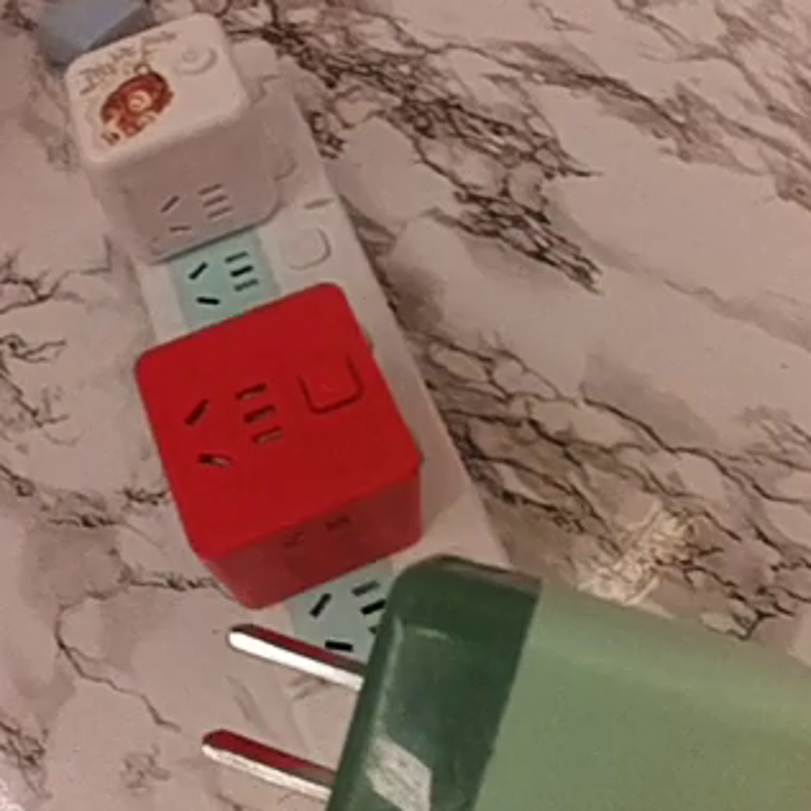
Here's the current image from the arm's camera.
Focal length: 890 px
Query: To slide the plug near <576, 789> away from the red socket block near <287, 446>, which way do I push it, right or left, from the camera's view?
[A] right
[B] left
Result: [A] right
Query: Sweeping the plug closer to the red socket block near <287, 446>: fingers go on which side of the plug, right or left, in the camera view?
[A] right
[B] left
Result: [A] right
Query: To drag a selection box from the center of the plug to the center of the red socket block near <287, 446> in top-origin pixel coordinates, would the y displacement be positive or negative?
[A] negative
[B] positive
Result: [A] negative
